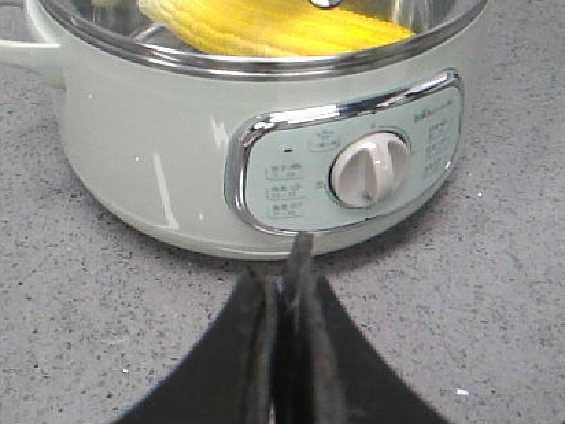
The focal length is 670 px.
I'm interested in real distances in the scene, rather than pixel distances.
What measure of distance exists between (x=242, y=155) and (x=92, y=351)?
12.5 cm

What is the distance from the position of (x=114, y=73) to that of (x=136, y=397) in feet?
0.482

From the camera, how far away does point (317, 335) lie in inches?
3.55

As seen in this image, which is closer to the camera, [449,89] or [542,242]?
[449,89]

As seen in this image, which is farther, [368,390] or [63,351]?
[63,351]

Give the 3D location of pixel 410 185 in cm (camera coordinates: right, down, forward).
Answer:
(6.3, -1.3, 32.9)

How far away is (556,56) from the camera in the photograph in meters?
0.511

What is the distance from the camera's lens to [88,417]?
0.310m

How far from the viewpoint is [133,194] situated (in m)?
0.333

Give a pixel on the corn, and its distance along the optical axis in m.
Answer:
(276,22), 0.376 m

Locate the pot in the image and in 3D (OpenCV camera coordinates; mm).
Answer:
(262,103), at (-8, -45, 276)

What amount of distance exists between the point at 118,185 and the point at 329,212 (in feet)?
0.351

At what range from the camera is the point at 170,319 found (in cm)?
34.6

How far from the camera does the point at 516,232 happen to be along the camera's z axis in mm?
387

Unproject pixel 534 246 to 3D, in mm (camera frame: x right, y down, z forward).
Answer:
(141, 19, 380)

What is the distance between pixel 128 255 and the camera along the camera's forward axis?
1.228 feet

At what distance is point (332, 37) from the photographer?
0.363 meters

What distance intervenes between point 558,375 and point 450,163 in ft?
0.373
